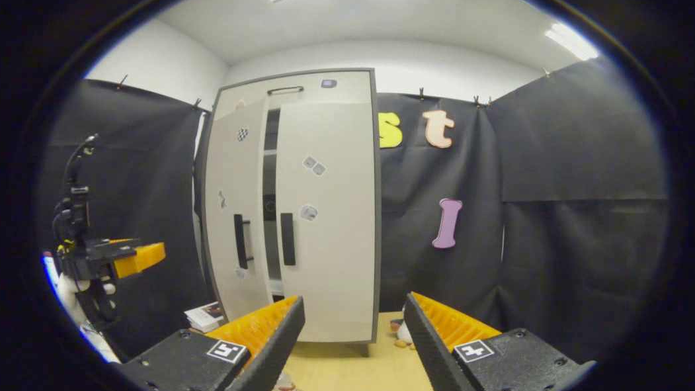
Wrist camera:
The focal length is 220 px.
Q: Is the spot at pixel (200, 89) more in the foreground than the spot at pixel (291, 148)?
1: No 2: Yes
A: 1
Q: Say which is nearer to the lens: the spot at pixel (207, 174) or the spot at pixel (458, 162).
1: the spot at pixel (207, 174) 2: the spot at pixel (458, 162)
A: 1
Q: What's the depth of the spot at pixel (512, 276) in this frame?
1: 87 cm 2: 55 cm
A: 1
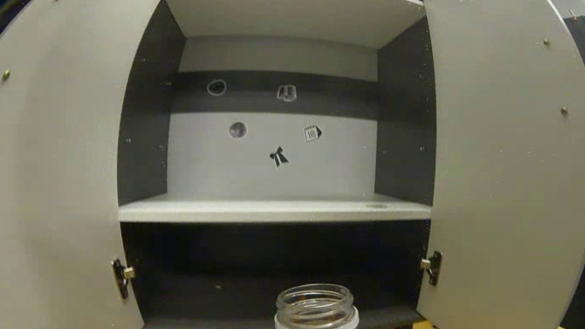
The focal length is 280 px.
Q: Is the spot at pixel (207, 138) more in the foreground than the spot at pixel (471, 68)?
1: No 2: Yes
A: 1
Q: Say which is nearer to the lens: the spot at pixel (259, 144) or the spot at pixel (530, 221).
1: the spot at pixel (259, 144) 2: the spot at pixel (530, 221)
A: 2
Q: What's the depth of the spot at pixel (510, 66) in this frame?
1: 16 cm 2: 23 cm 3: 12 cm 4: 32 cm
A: 2
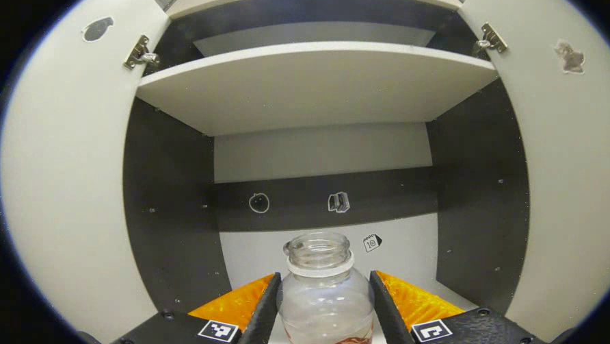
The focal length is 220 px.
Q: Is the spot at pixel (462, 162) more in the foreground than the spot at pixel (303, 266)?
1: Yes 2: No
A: 2
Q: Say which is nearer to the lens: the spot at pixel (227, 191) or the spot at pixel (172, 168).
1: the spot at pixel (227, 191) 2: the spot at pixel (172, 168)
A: 2
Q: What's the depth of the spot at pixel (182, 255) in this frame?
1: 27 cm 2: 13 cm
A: 1
